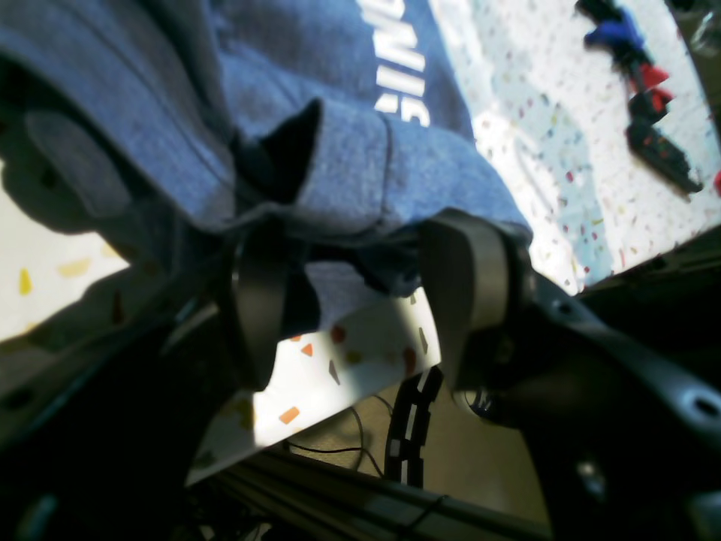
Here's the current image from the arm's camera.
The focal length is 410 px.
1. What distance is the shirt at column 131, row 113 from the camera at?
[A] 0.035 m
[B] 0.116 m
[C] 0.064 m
B
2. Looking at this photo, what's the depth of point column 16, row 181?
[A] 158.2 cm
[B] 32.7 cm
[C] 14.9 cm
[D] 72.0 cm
C
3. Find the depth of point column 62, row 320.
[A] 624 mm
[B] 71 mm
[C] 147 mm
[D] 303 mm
C
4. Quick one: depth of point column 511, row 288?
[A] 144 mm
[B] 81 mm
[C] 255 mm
B
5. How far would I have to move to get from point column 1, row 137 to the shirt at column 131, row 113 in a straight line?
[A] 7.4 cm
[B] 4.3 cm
A
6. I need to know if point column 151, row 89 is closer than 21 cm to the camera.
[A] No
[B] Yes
B
